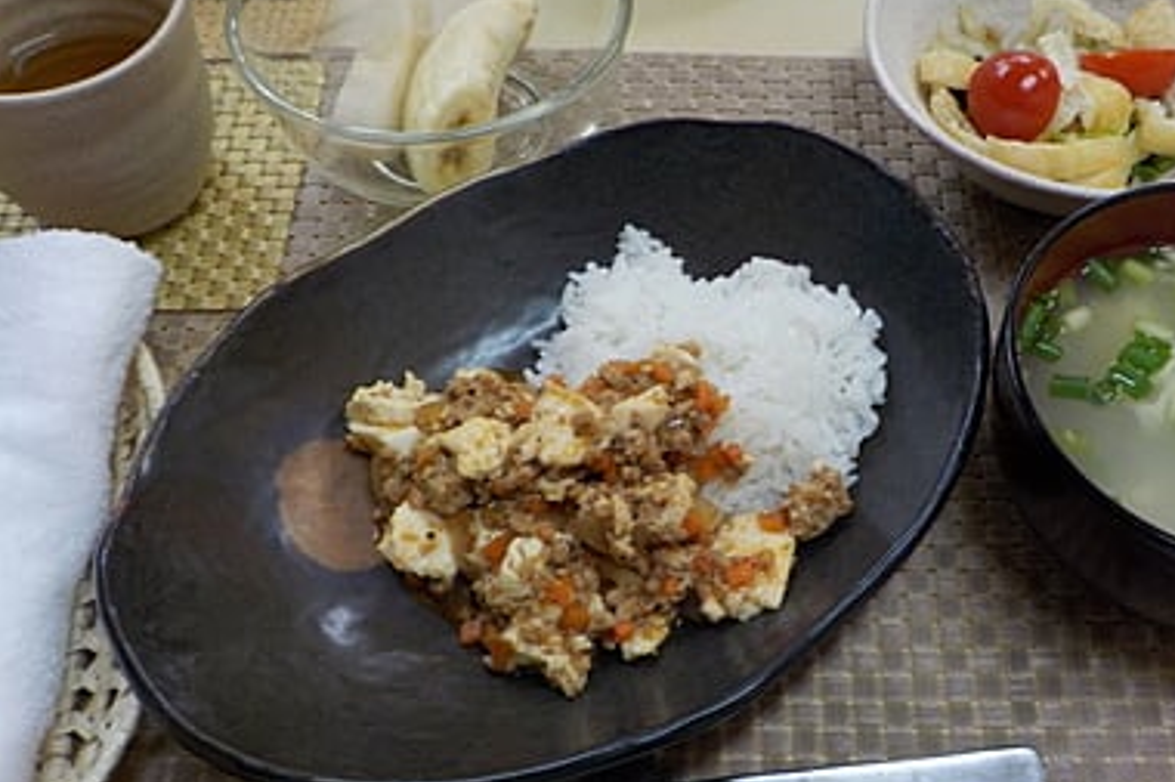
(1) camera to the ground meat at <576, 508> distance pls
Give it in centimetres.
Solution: 45.1 centimetres
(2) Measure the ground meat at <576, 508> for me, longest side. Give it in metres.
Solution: 0.106 metres
